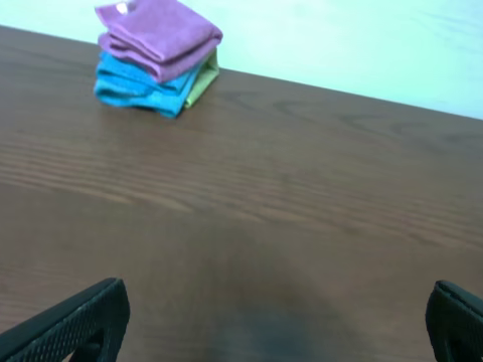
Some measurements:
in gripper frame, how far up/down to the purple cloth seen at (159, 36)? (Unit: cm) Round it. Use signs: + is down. -6
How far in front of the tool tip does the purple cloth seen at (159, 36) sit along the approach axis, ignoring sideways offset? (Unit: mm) 383
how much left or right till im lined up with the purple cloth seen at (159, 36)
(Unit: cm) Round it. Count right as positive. -15
